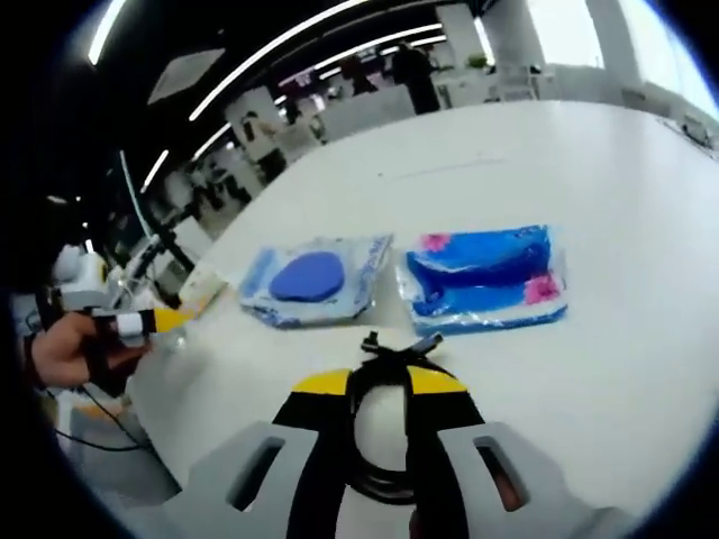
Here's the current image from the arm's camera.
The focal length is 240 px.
camera to pixel 444,298 distance pls
Use centimetres. A rough figure will do. Reply in plain English.
Answer: Maybe 19 cm.
So how far away from us is pixel 243,414 in this picture (centimetres)? A rough figure will do. Reply in plain English.
Answer: Approximately 17 cm.
What depth would a depth sensor at the camera report for pixel 511,413 (centimetres)? A rough figure will do. Reply in plain English.
Answer: 11 cm or so.
Compute the norm of the vector from pixel 473,374 to pixel 507,310. Use centimetres. A rough figure will do. Reply in plain English.
Answer: Estimated: 6 cm.
Estimate the camera's range to pixel 249,148. Use centimetres. A rough figure will do. Reply in plain English.
Answer: Estimated at 278 cm.
Camera-to-pixel 440,449 range (centimetres)? A rough figure will do. Reply in plain English.
Answer: Close to 5 cm.
